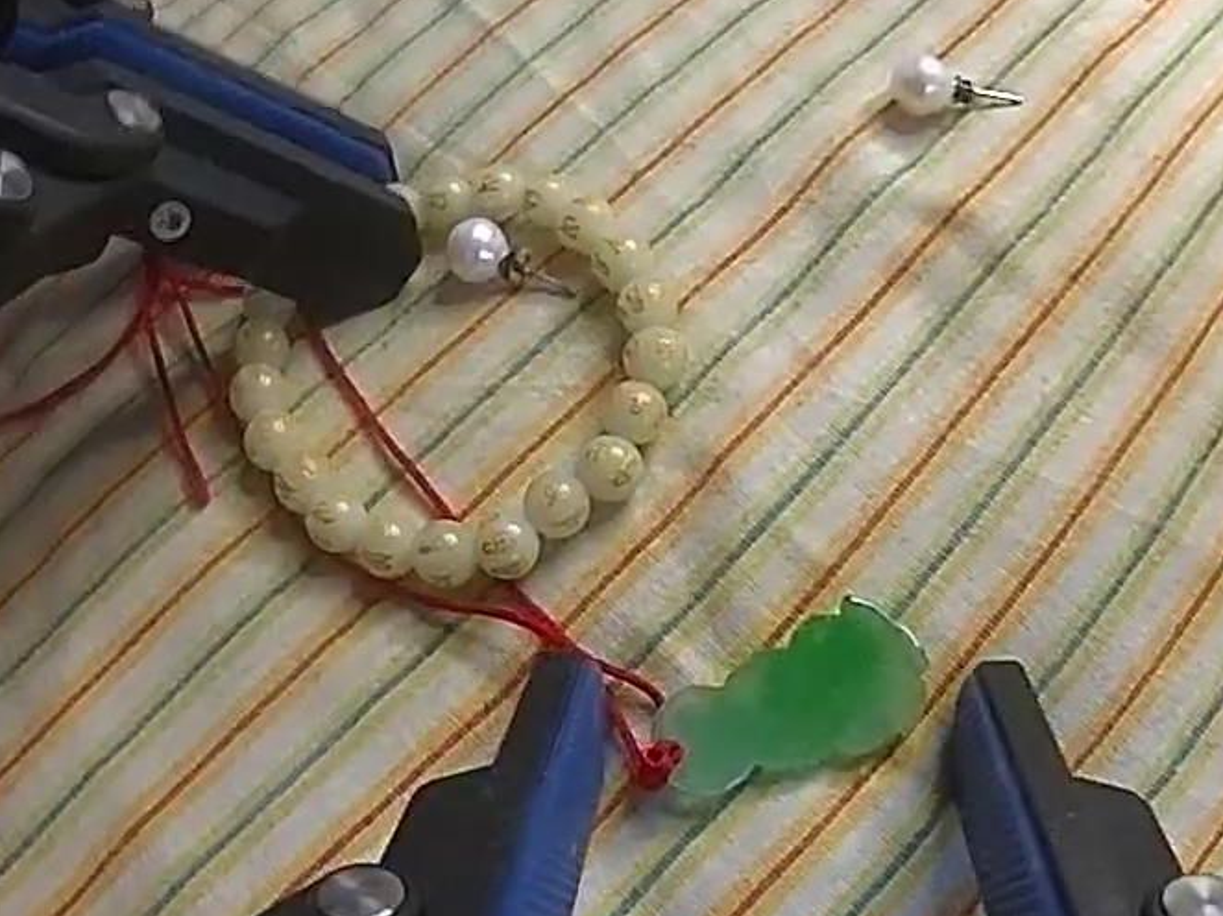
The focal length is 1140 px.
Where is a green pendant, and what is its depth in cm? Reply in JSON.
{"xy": [841, 689], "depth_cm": 12.2}
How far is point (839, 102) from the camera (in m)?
0.160
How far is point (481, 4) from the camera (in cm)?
17.0
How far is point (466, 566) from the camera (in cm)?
12.9
